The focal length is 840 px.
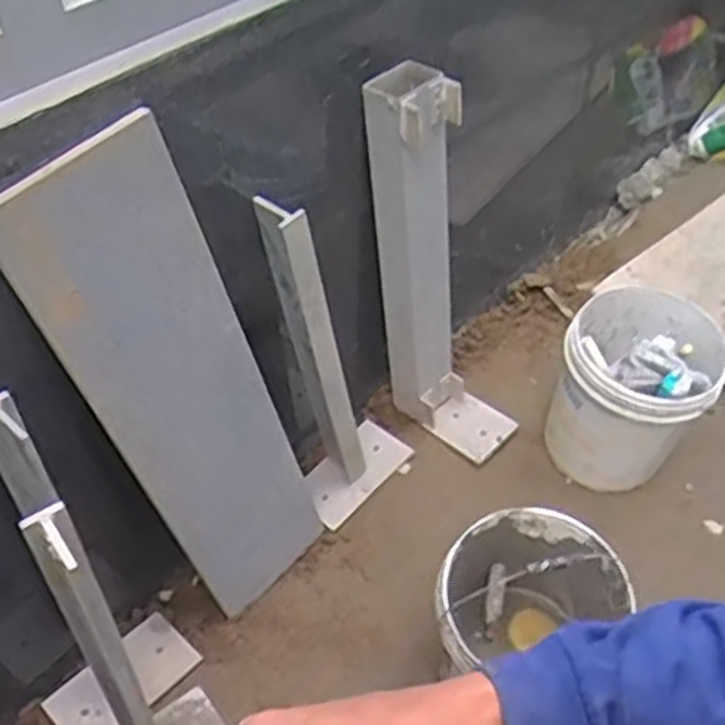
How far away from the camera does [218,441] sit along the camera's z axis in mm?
1378

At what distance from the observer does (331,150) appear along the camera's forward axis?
1511 millimetres

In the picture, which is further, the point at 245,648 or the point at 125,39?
the point at 245,648

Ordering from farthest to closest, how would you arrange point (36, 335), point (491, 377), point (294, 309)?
point (491, 377), point (294, 309), point (36, 335)

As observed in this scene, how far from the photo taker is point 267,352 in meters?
1.61

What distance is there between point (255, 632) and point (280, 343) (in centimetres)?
53.8

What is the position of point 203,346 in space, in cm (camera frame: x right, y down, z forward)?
(-23.6, -2.4, 125.6)

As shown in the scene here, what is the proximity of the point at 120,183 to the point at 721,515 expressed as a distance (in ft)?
4.42

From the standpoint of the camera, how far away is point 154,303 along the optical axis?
3.864 feet

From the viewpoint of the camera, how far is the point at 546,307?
217.0 cm

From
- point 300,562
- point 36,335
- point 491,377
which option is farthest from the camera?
point 491,377

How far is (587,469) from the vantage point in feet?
5.78

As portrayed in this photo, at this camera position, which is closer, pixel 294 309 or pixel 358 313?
pixel 294 309

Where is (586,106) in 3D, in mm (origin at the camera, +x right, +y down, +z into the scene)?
(563, -645, 2098)

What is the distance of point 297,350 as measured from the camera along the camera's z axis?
1.55m

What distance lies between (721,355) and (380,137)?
817mm

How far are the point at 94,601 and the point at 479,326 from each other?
1.22 meters

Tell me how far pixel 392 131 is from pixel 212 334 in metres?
0.47

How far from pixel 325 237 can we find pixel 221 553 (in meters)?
0.63

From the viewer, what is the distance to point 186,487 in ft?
4.46

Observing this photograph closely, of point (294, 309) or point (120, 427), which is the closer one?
point (120, 427)

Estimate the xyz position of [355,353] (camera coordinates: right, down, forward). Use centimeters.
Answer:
(-1.6, -1.9, 183.7)

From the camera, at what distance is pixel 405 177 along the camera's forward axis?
4.817ft
